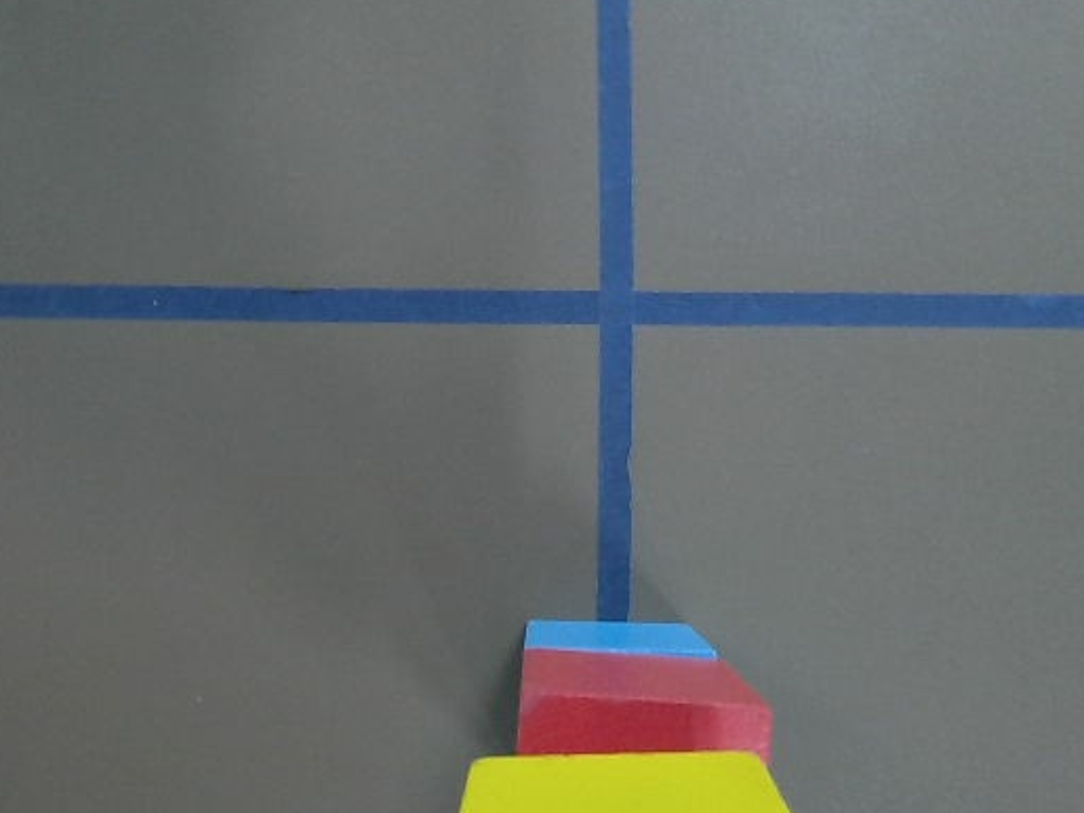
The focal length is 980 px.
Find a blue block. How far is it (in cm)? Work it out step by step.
Pixel: (569, 635)
Endpoints: (527, 632), (706, 642)
Size in pixels = sqrt((706 - 527)^2 + (642 - 632)^2) = 179 px
Physical size ≈ 4.9 cm
Depth = focal length * physical size / size in pixels = 980 * 4.9 / 179 = 26.8 cm
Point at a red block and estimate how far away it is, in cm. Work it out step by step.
Pixel: (588, 702)
Endpoints: (521, 701), (769, 708)
Size in pixels = sqrt((769 - 521)^2 + (708 - 701)^2) = 248 px
Physical size ≈ 4.9 cm
Depth = focal length * physical size / size in pixels = 980 * 4.9 / 248 = 19.4 cm
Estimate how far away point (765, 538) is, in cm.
29.1
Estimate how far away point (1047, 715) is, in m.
0.292
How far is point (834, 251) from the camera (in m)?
0.291
